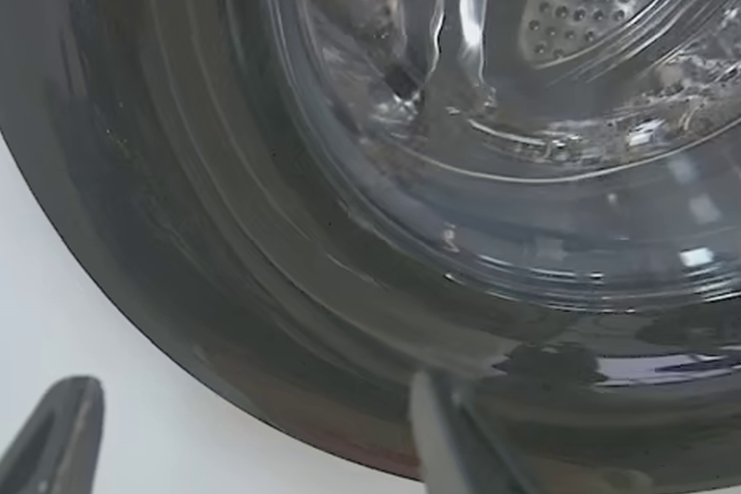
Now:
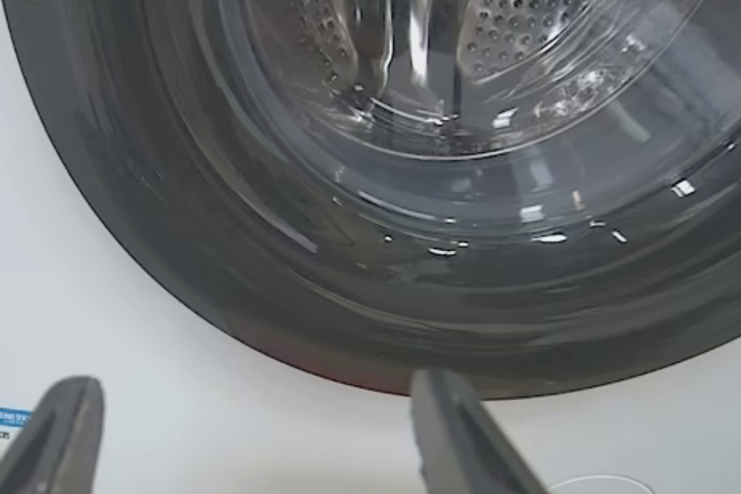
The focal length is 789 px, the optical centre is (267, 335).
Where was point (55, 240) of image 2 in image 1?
[28, 285]
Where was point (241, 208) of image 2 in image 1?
[277, 254]
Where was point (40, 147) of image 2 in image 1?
[5, 168]
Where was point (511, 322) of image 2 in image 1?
[625, 400]
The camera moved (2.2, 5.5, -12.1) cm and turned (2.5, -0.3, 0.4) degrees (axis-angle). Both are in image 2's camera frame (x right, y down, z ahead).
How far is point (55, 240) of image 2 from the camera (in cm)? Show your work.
Match in image 1: (28, 285)
Lens distortion: small
Corrected for the turn = (28, 285) rotated by (-2.5, 0.3, -0.4) degrees = (33, 321)
Shift in y = 321 - 240 = 81 px
Pixels from centre = 321 - 335 = -14 px
Depth = (focal length * move down - pixels from centre * move ahead) / shift = (789 * 5.5 - (-14) * (-12.1)) / 81 = (4339.5 - 169.4) / 81 = 4170.1 / 81 = 51.5 cm
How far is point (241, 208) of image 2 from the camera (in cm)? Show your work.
Match in image 1: (277, 254)
Lens distortion: small
Corrected for the turn = (277, 254) rotated by (-2.5, 0.3, -0.4) degrees = (281, 289)
Shift in y = 289 - 208 = 81 px
Pixels from centre = 289 - 335 = -46 px
Depth = (focal length * move down - pixels from centre * move ahead) / shift = (789 * 5.5 - (-46) * (-12.1)) / 81 = (4339.5 - 556.6) / 81 = 3782.9 / 81 = 46.7 cm
